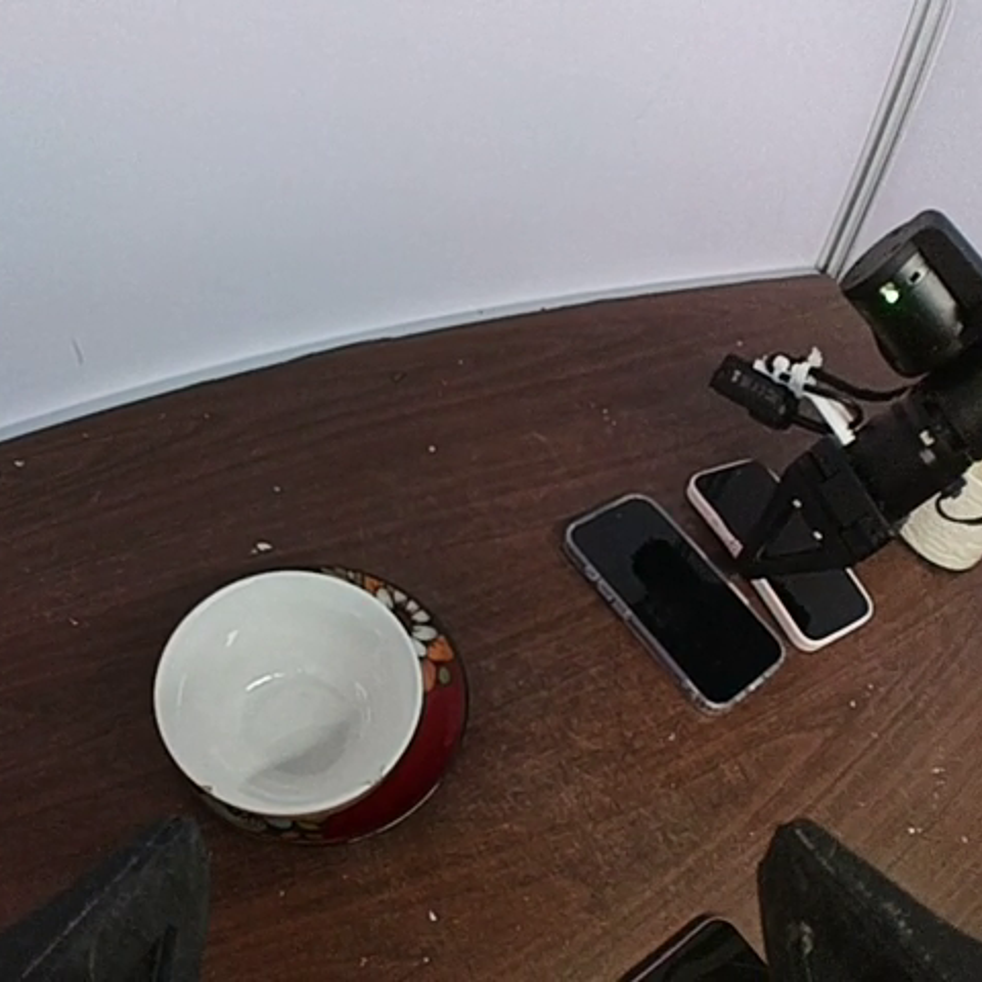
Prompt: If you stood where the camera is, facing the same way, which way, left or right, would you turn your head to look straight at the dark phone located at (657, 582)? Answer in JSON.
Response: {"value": "right"}

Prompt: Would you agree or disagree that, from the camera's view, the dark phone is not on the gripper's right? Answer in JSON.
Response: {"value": "disagree"}

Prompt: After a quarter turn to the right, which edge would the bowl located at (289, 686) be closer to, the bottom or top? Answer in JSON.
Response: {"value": "top"}

